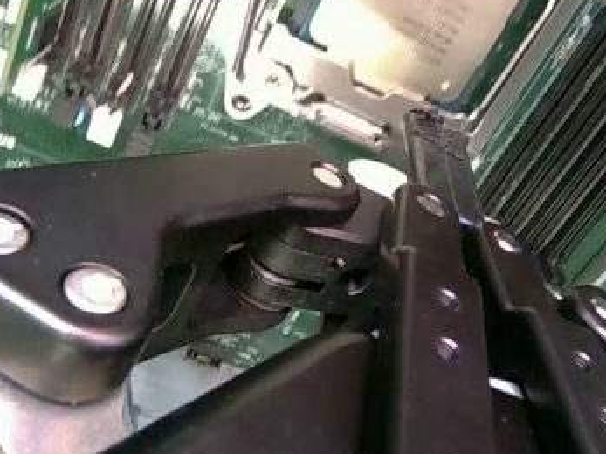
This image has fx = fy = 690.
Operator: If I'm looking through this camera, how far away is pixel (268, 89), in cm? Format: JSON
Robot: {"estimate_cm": 18.2}
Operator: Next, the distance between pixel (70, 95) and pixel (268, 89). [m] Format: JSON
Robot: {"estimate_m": 0.049}
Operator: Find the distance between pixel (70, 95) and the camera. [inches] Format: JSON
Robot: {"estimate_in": 7.0}
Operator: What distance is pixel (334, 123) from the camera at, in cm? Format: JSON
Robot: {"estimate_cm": 18.6}
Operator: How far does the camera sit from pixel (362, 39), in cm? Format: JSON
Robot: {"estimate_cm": 17.1}
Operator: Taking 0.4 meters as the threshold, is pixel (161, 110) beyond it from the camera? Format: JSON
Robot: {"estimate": false}
